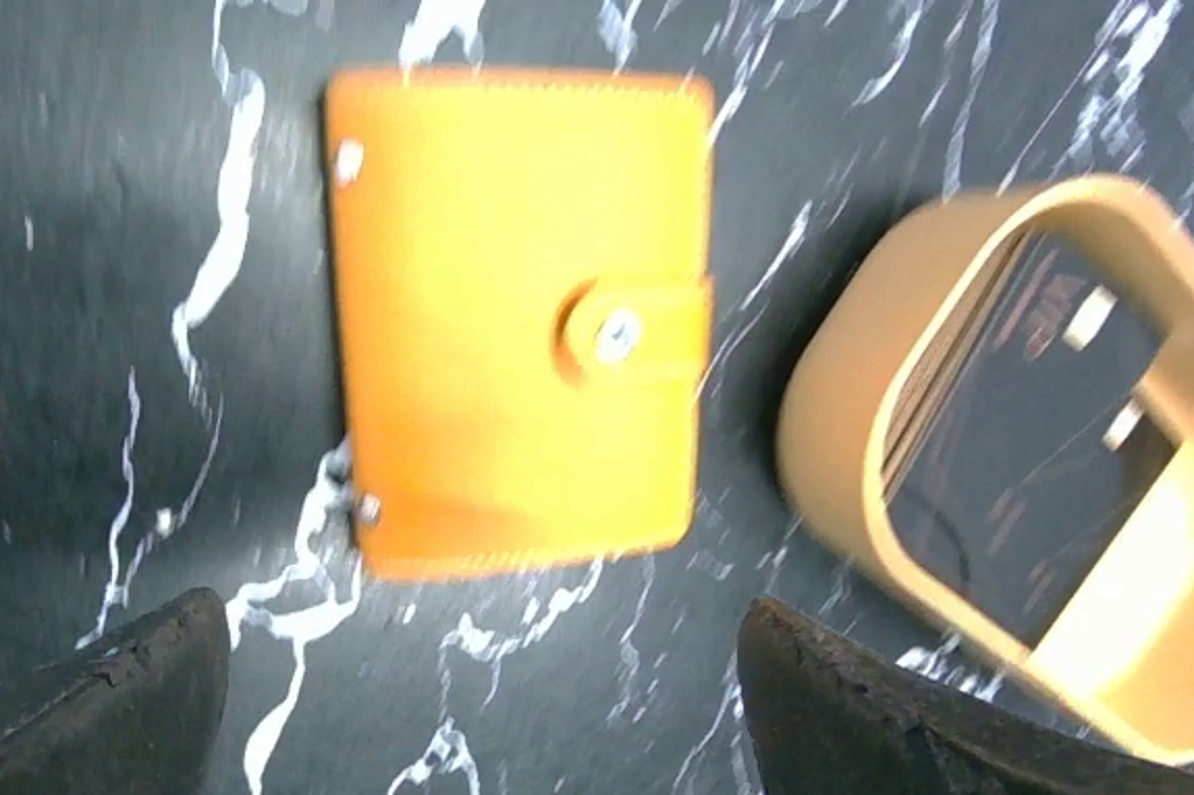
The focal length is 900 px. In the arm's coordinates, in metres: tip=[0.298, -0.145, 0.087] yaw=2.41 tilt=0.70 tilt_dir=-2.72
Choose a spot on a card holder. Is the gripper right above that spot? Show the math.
Card holder: pixel (520, 177)
Spot straight below the gripper: (406, 531)
Error right in the picture ≈ 0.023 m
Error up in the picture ≈ 0.073 m
Picture right, in the arm's axes = (cos(yaw), sin(yaw)) = (cos(2.41), sin(2.41)) = (-0.744, 0.668)
Picture up, in the arm's axes = (-sin(yaw), cos(yaw)) = (-0.668, -0.744)
Move = error right × picture right + error up × picture up = 0.023 × (-0.744, 0.668) + 0.073 × (-0.668, -0.744) = (-0.066, -0.039) m
Target = tip + move = (0.298, -0.145) + (-0.066, -0.039) = (0.232, -0.184) m
Length of the move = √((-0.066)² + (-0.039)²) = 0.077 m
Lined up (within 0.02 m)? 0.077 ≥ 0.02, so no
